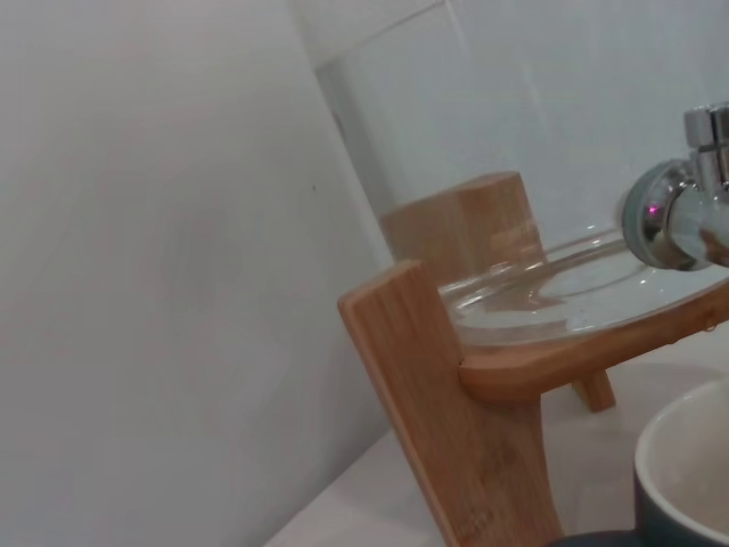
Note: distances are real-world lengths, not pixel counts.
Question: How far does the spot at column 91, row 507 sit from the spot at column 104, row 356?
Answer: 7.2cm.

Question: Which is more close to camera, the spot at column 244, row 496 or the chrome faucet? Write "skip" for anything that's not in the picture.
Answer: The chrome faucet.

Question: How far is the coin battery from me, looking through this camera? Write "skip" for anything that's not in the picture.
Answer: skip

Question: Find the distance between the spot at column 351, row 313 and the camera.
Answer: 23.9cm.

